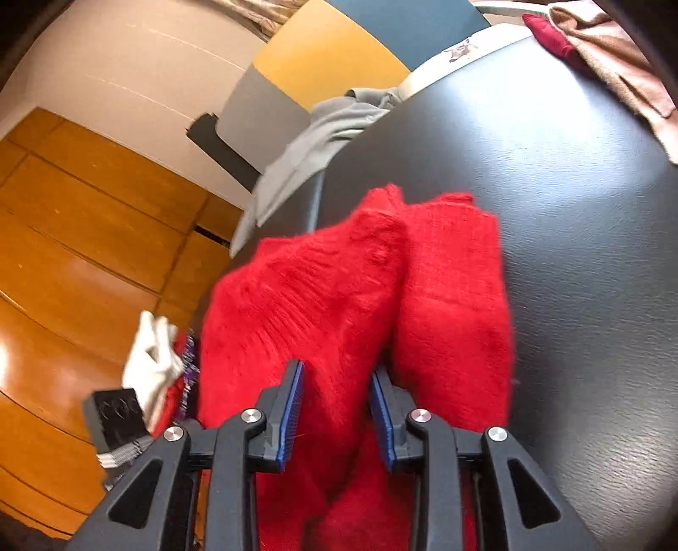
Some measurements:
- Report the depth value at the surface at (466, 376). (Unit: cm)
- 9.0 centimetres
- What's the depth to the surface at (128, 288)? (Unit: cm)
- 97.6 centimetres
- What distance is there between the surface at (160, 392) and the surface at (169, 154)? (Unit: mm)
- 1458 millimetres
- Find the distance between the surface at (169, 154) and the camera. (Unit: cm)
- 119.6 centimetres
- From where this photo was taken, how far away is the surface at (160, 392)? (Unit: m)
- 0.459 metres
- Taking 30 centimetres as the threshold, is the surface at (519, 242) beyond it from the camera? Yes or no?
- No
